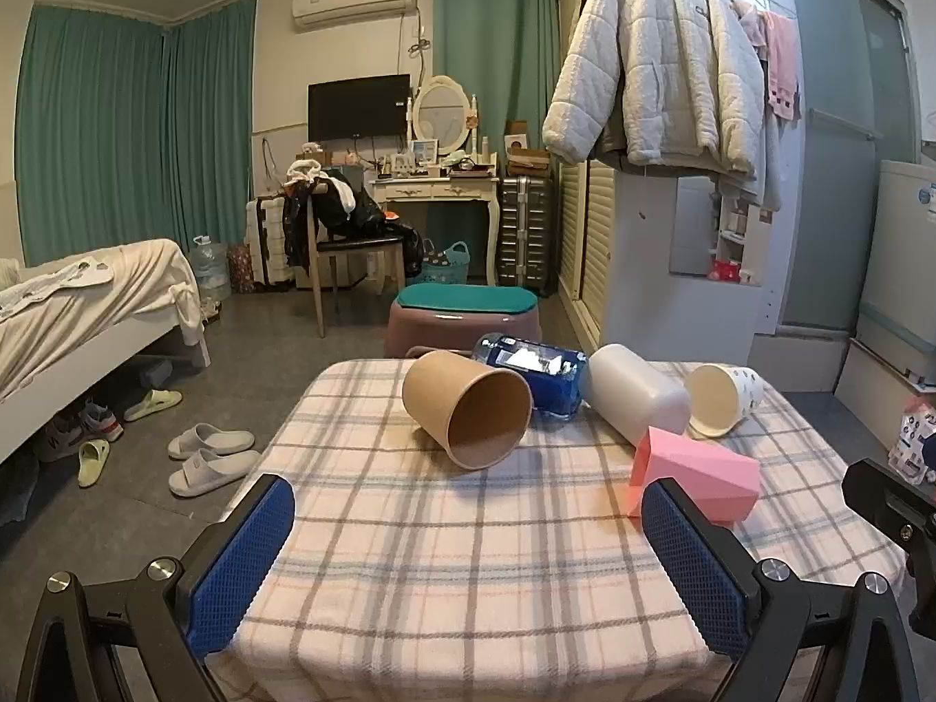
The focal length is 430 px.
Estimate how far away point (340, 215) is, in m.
1.754
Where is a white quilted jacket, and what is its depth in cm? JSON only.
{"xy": [655, 74], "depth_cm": 83.8}
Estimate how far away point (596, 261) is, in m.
1.685
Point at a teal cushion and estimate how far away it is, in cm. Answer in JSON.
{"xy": [466, 299], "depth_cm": 92.9}
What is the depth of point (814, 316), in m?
1.298
